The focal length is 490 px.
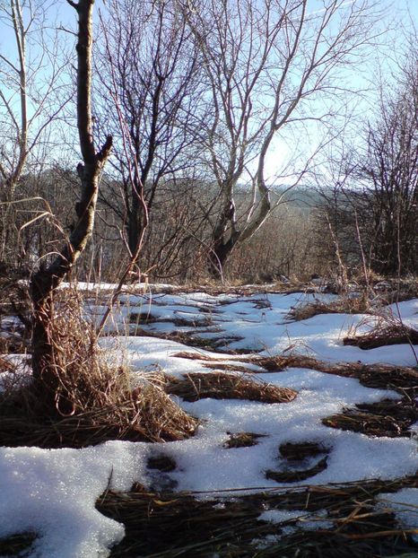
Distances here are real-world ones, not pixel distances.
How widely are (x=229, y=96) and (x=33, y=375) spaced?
36.8ft

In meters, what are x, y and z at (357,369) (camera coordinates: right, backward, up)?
(0.77, -2.55, -0.47)

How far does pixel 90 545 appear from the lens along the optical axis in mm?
1232

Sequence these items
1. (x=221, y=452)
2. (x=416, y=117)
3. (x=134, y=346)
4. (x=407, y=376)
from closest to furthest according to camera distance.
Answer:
(x=221, y=452)
(x=407, y=376)
(x=134, y=346)
(x=416, y=117)

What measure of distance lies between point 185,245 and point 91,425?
915cm

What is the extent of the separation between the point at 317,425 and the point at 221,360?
976mm

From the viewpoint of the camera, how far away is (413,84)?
34.2ft

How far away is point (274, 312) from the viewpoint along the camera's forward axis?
465 cm

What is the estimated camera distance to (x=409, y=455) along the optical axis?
1.60 meters

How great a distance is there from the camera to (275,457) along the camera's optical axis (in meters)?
1.70

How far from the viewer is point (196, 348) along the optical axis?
3.21 metres

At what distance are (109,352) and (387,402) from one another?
1.22m

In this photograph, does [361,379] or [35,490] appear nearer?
[35,490]

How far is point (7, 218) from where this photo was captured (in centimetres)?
494

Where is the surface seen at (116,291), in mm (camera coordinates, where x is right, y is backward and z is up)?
(-376, -1990, -49)

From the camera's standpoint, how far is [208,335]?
144 inches

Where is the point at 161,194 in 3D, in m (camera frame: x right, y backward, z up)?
(-1.11, -11.38, 1.96)

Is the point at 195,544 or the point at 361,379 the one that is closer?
the point at 195,544

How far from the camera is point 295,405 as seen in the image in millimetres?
2066

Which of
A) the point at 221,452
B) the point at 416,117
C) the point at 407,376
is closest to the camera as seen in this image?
the point at 221,452

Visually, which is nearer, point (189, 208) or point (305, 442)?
point (305, 442)

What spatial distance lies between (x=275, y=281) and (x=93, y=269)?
18.6ft

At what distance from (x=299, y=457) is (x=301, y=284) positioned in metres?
4.87
